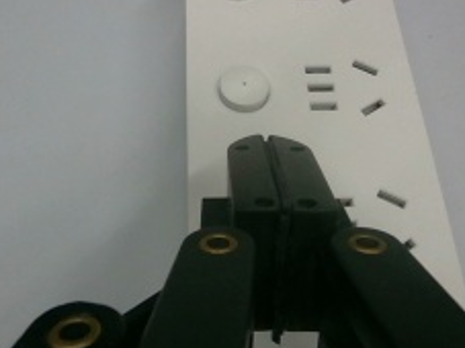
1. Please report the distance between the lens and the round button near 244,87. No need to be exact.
13 centimeters.
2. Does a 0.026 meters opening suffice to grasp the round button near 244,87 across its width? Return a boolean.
True
